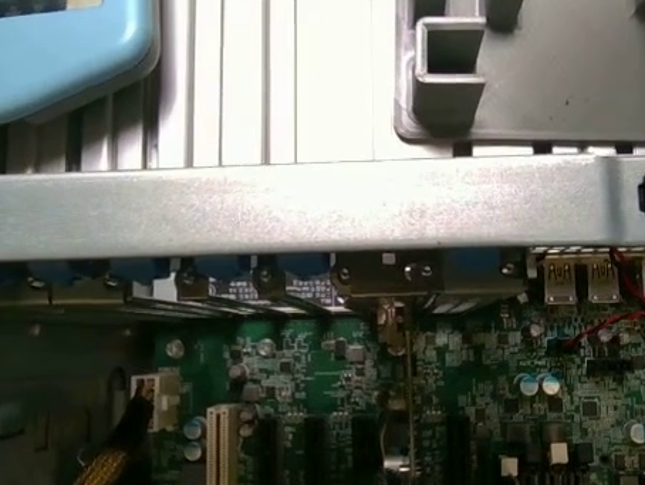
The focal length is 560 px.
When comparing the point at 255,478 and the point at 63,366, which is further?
the point at 255,478

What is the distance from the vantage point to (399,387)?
0.24m

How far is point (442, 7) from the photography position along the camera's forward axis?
26.7 cm

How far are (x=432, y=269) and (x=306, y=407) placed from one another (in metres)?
0.13

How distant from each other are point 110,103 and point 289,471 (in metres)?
0.20

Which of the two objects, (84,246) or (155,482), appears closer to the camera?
(84,246)

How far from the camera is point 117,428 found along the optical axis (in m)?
0.19

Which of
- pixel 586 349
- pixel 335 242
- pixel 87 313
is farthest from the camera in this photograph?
pixel 586 349

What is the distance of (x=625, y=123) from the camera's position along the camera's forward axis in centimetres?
26.2

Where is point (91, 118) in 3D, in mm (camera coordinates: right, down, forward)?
(-118, -63, 299)

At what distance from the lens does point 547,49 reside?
0.27 metres

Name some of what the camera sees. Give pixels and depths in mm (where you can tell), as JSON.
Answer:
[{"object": "gpu", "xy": [409, 403]}, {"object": "green motherboard", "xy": [593, 403], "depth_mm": 228}, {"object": "yellow braided cable", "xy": [103, 472]}]

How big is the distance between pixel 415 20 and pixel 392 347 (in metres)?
0.16

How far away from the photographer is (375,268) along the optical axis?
141 millimetres

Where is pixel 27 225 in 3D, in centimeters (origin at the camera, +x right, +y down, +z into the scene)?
(-5.5, -0.3, 10.8)

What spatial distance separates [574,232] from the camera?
96 millimetres

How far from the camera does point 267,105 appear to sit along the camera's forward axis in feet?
0.95

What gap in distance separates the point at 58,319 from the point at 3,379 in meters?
0.03
